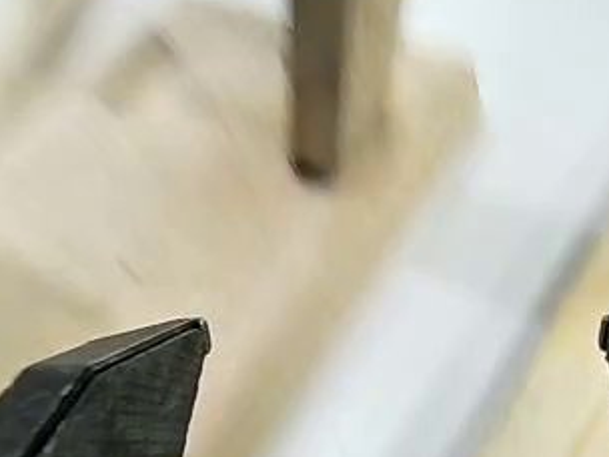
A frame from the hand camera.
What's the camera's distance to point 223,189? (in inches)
approx. 8.2 inches
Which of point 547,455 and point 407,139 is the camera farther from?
point 407,139
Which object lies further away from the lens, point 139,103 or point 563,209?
point 139,103
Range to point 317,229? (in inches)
approx. 7.5 inches
